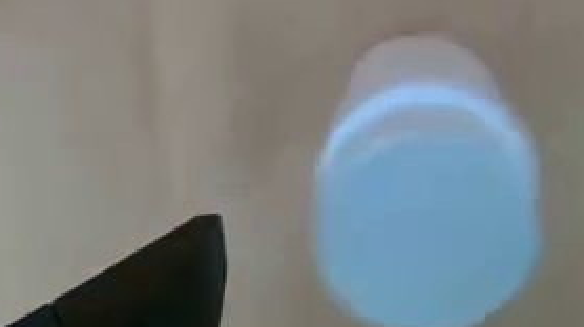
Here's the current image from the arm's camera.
Of the point at (40, 13) and the white pill bottle @ (427, 183), which has the smaller depth? the white pill bottle @ (427, 183)
At what distance from the camera does the point at (482, 246) appear (cm)? 9.4 cm
I want the one farther from the camera, the point at (225, 61) or the point at (164, 277). the point at (225, 61)
Say whether the point at (211, 80) is located less than 10 cm from the camera that shot this. no
The point at (505, 162) — depth (cm)? 9.0 cm
What's the spatial distance between the white pill bottle @ (427, 183) and the point at (30, 22) (cm)? 11.5 cm
In three-dimensional space, how far apart are the point at (40, 13) and the point at (225, 61) (cm)? 4.5 cm
I'd like the distance from the camera to the point at (30, 22). Give it in cm. 16.6 cm
